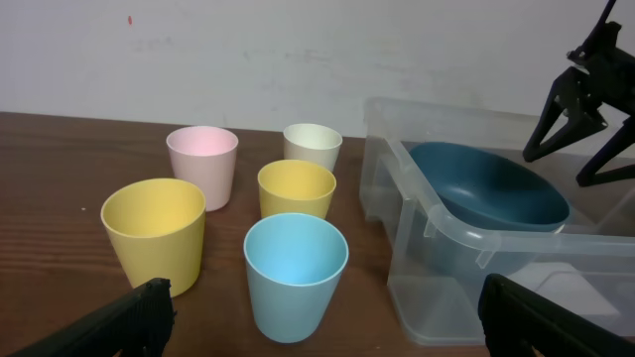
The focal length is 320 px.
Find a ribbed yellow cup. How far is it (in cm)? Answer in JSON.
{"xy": [153, 212], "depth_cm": 29.2}
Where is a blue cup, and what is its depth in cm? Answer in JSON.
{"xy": [296, 247], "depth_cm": 27.6}
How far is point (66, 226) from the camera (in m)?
0.332
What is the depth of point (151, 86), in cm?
54.1
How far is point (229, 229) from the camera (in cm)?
36.3
